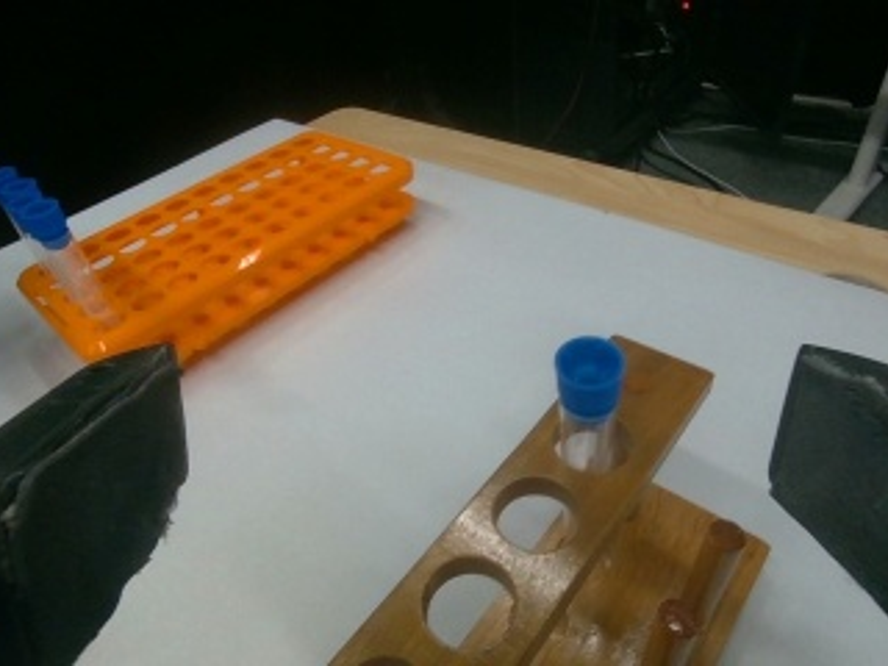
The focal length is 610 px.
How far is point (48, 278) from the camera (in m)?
0.36
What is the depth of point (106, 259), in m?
0.38
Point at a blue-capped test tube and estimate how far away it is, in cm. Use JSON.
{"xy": [589, 359], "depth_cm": 14.9}
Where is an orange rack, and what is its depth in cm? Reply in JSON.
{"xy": [209, 256], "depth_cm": 36.2}
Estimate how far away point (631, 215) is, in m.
0.46
